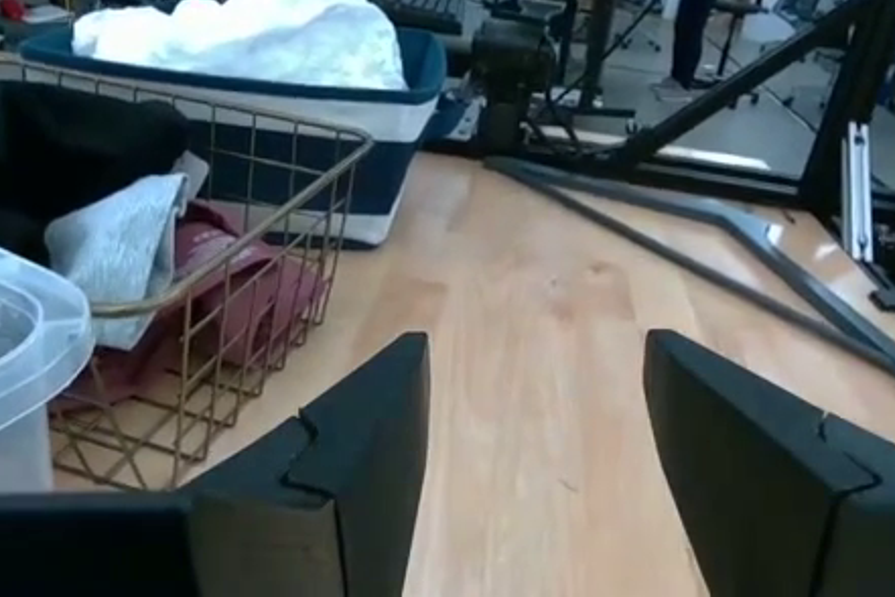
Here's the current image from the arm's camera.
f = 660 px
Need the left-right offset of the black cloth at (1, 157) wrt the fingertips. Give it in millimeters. 237mm to the left
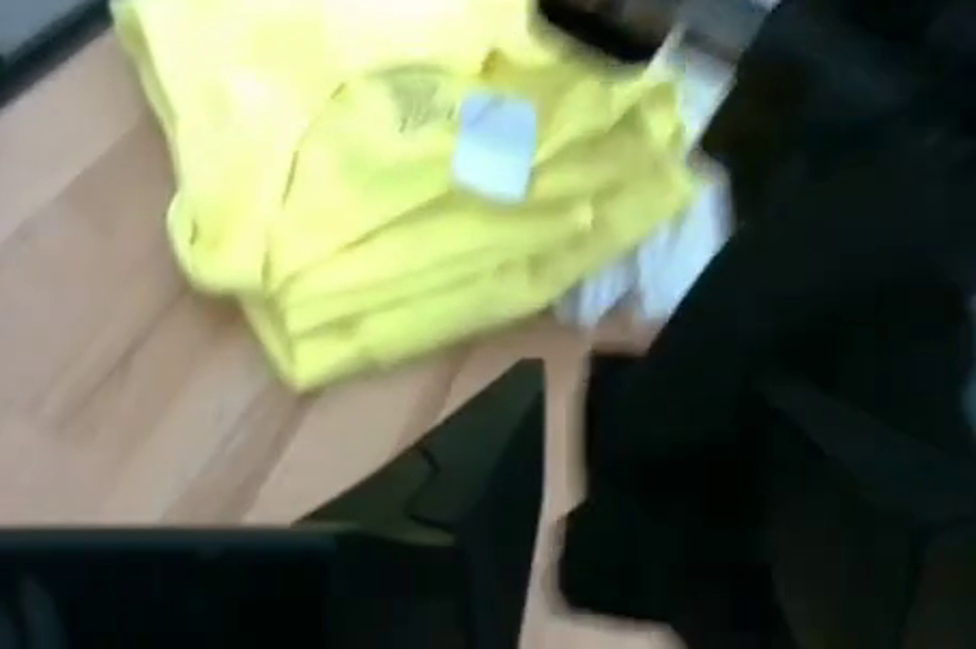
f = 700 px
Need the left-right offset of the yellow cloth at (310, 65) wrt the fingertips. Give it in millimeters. 129mm to the left
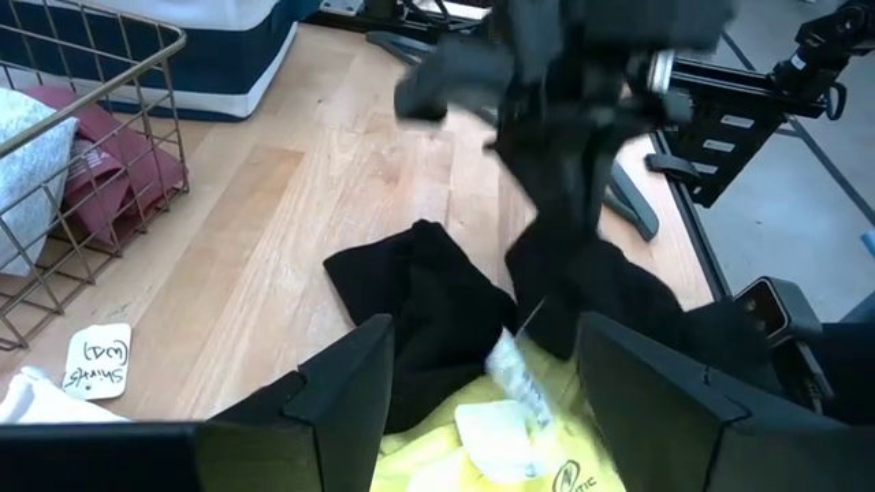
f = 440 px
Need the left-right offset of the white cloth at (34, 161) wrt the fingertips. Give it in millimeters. 242mm to the left
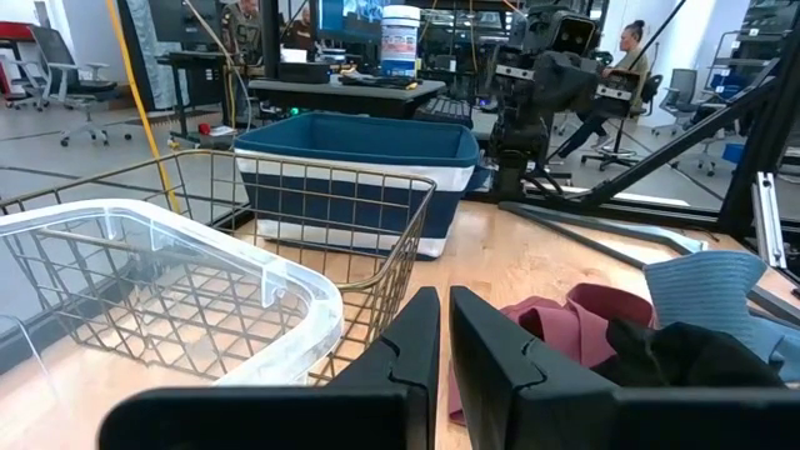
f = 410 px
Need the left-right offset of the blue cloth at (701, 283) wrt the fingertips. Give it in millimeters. 212mm to the right
